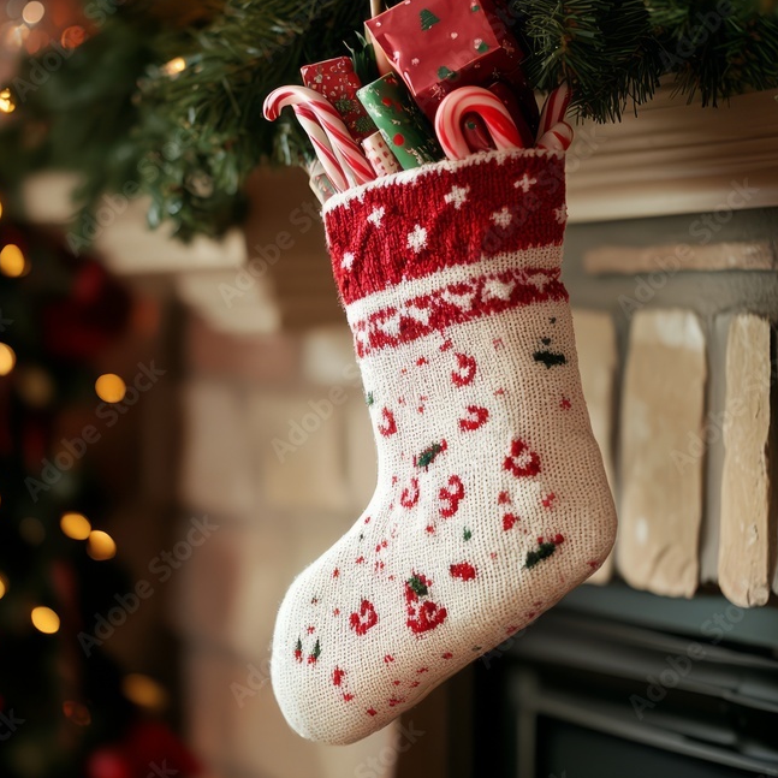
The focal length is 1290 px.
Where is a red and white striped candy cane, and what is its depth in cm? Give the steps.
Location: (327, 124)
Opposite edges: (279, 87), (374, 177)
Size in pixels = √((374 - 279)² + (177 - 87)²) = 131 px
Physical size ≈ 9.1 cm
Depth = focal length × physical size / size in pixels = 1290 × 9.1 / 131 = 89.6 cm
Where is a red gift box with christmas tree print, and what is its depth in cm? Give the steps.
Location: (452, 45)
Opposite edges: (387, 10), (535, 104)
Size in pixels = √((535 - 387)² + (104 - 10)²) = 175 px
Physical size ≈ 11.7 cm
Depth = focal length × physical size / size in pixels = 1290 × 11.7 / 175 = 86.2 cm
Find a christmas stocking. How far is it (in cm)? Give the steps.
Location: (449, 444)
Opposite edges: (386, 723), (502, 155)
Size in pixels = √((502 - 386)² + (723 - 155)²) = 580 px
Physical size ≈ 39.5 cm
Depth = focal length × physical size / size in pixels = 1290 × 39.5 / 580 = 87.9 cm
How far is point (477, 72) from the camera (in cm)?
86.7
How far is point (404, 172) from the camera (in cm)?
87.2
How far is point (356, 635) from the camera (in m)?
0.90
